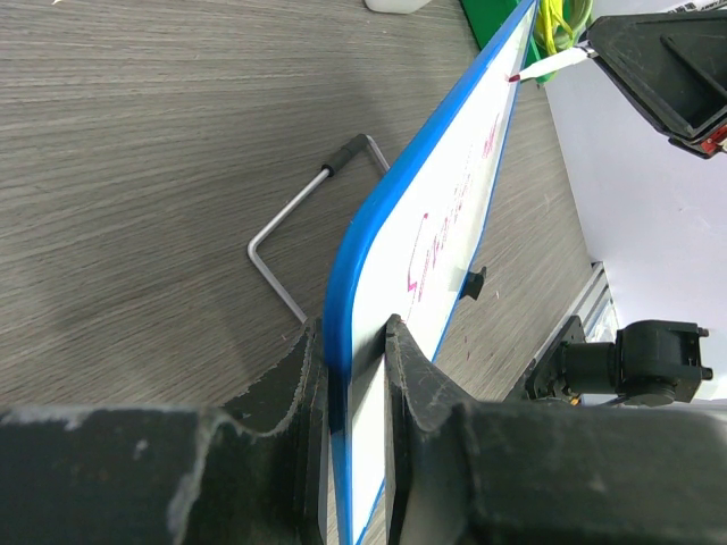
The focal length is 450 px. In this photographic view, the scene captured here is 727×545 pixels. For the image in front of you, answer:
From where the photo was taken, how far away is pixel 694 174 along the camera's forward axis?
0.648 meters

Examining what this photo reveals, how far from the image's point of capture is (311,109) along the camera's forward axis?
314 millimetres

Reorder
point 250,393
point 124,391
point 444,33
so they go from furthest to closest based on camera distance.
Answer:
point 444,33
point 124,391
point 250,393

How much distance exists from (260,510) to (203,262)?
8.06 inches

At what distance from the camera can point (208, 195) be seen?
0.246 metres

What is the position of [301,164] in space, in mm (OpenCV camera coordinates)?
(-42, -75, 300)

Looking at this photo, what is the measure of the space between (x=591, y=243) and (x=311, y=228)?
633 millimetres

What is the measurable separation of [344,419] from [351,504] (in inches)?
2.40

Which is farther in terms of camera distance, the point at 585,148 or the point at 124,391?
the point at 585,148

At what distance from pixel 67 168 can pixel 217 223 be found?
0.243 ft

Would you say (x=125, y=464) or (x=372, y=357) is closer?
(x=125, y=464)

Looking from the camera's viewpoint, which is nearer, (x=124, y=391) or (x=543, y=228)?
(x=124, y=391)

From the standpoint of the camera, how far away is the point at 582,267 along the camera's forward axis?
28.28 inches

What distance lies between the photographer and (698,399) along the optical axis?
1.529 ft

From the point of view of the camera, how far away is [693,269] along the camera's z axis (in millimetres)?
693

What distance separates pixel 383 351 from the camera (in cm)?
14.1

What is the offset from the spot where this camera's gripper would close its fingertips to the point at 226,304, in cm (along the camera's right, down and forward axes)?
(-7.2, -0.2, 9.5)

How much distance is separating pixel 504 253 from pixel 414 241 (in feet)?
1.289

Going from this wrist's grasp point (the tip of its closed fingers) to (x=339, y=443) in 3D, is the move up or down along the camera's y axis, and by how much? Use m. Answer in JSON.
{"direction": "down", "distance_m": 0.031}

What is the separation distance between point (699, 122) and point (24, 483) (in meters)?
0.310

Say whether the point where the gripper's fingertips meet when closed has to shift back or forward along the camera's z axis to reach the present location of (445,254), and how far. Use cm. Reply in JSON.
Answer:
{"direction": "forward", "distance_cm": 7.7}

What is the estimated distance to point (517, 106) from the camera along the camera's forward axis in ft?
1.986

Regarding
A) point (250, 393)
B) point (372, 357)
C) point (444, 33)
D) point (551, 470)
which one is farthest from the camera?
point (444, 33)

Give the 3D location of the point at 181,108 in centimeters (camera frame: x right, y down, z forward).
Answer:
(-10.0, -9.1, 24.1)

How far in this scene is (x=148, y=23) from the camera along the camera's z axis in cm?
23.4

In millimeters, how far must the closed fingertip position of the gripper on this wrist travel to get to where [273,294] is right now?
129

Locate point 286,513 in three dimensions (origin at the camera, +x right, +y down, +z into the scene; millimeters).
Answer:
(-11, 33, 61)
